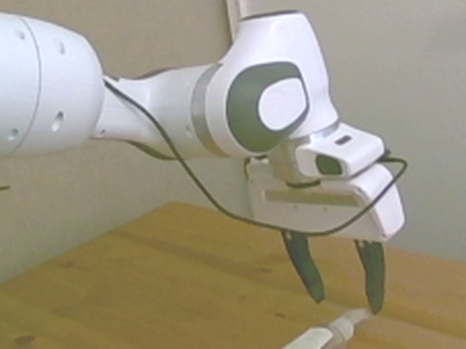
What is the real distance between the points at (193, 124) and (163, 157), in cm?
8.6
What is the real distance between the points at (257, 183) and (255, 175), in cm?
1.0
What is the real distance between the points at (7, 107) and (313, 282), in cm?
49.3
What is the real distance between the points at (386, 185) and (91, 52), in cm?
35.2
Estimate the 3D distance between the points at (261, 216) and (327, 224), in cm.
10.2
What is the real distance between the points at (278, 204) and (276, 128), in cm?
17.9
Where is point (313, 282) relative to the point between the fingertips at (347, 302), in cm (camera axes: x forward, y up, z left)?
1.7, 2.0, 4.0
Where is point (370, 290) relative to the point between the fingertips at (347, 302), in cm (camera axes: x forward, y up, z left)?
-4.8, 2.5, -2.2
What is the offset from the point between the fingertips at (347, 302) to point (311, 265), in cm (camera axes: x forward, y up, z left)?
1.5, 4.0, 4.2
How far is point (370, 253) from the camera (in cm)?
87.6
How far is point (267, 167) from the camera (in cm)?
94.4
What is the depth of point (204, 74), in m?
0.796
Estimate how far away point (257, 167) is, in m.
0.957
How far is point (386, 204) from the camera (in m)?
0.838
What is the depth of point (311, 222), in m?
0.907
